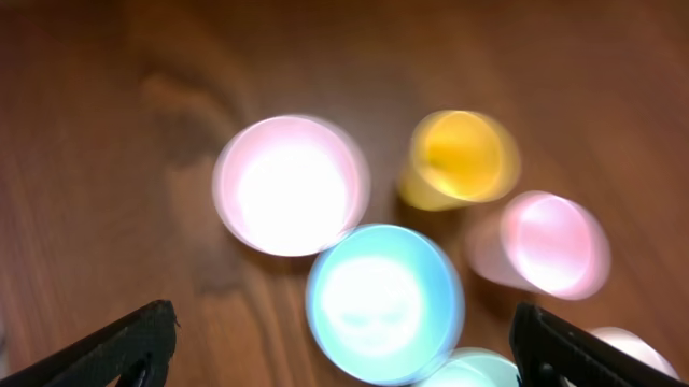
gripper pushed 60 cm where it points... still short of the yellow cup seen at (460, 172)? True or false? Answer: False.
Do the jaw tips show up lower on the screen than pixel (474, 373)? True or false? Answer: False.
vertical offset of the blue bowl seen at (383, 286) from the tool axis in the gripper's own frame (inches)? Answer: Down: 5.6 in.
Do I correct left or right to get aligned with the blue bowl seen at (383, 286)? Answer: Right.
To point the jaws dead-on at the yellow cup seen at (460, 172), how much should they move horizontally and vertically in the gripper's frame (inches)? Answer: Right: 4.1 in / down: 2.0 in.
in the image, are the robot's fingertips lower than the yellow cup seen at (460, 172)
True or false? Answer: True.
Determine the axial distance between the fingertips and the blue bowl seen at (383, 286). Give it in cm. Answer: Roughly 17.8 cm.
